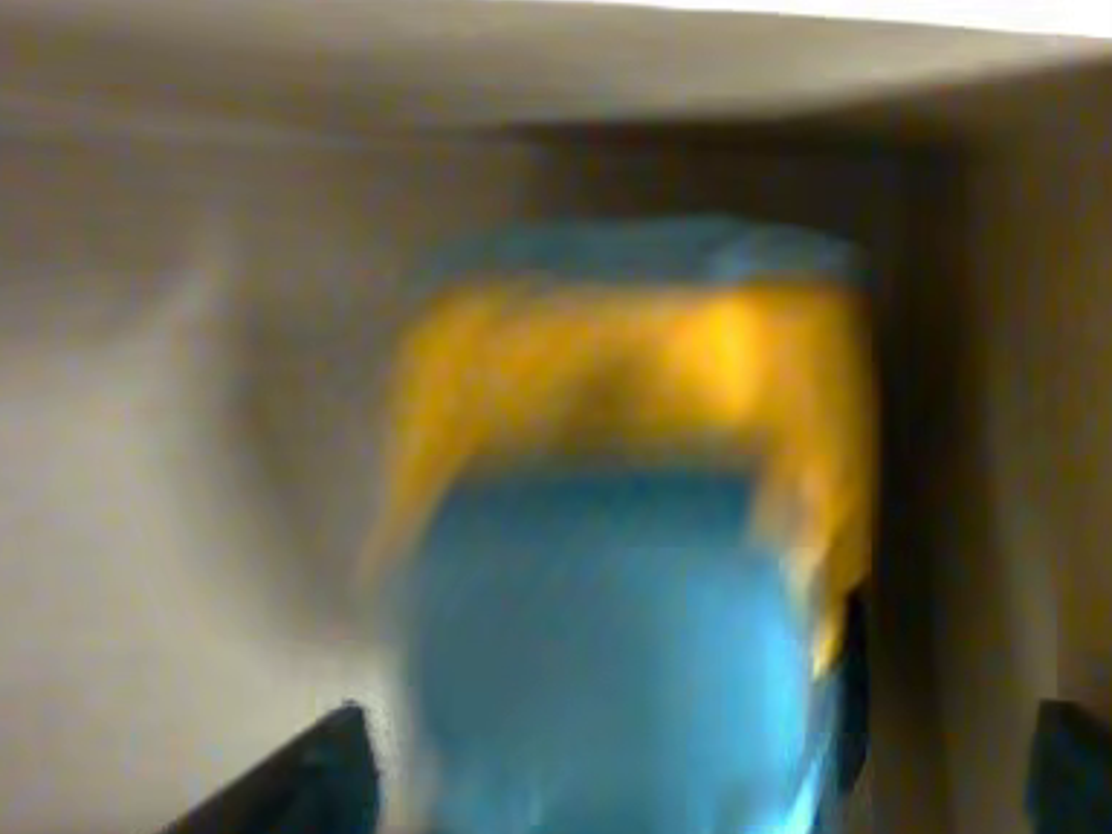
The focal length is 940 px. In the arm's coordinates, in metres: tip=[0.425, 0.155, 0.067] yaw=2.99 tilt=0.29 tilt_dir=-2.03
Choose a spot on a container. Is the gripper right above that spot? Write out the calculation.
Container: pixel (13, 525)
Where the gripper would land: (675, 761)
Error right in the image ~ -0.106 m
Error up in the image ~ 0.006 m
Image right, in the arm's axes = (cos(yaw), sin(yaw)) = (cos(2.99), sin(2.99)) = (-0.989, 0.151)
Image up, in the arm's axes = (-sin(yaw), cos(yaw)) = (-0.151, -0.989)
Move = error right * image right + error up * image up = -0.106 * (-0.989, 0.151) + 0.006 * (-0.151, -0.989) = (0.104, -0.022) m
Goal = tip + move = (0.425, 0.155) + (0.104, -0.022) = (0.529, 0.133) m
Distance to move = sqrt(0.104**2 + (-0.022)**2) = 0.106 m
Lined up (within 0.02 m)? 0.106 >= 0.02, so no
